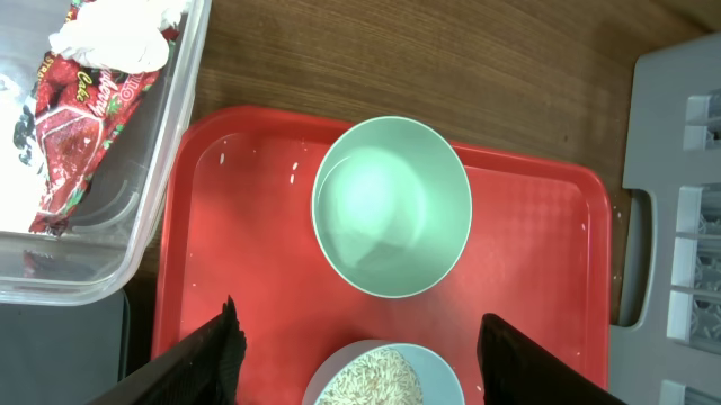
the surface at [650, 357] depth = 0.353 m
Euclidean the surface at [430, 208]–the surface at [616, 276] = 0.262 m
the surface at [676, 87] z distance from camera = 0.385 m
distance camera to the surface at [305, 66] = 0.273 m
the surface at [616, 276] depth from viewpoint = 0.400 m
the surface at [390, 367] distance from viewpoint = 0.278 m
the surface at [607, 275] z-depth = 0.373 m
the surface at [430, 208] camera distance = 0.293 m
